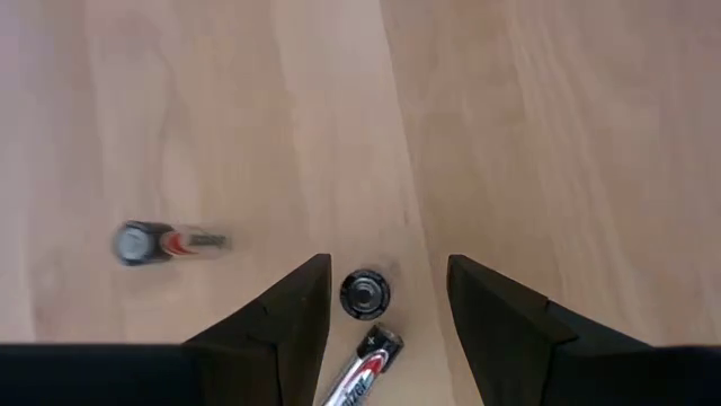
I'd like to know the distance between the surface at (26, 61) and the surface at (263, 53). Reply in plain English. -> Roughly 0.131 metres.
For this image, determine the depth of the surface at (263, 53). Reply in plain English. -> Its depth is about 0.165 metres.
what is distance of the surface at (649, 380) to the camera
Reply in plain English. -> Around 0.042 metres.
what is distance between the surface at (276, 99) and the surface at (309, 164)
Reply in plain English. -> It comes to 0.033 metres.
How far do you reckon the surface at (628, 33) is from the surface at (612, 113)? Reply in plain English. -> Roughly 0.032 metres.
